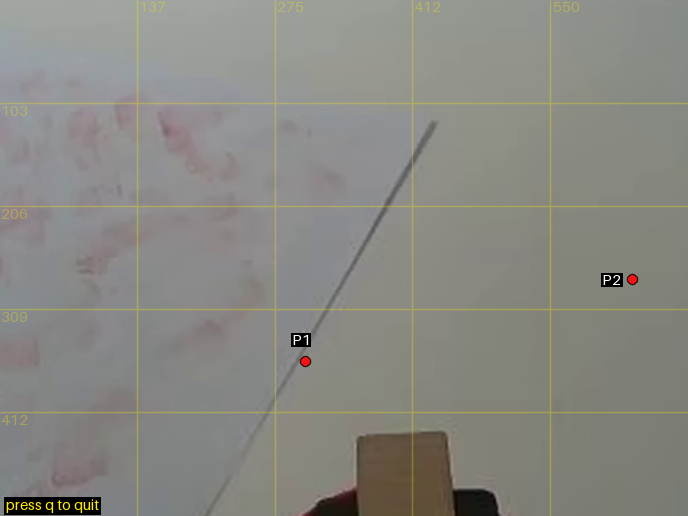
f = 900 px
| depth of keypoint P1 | 0.253 metres |
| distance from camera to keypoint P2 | 0.272 metres |
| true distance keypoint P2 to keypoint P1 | 0.103 metres |
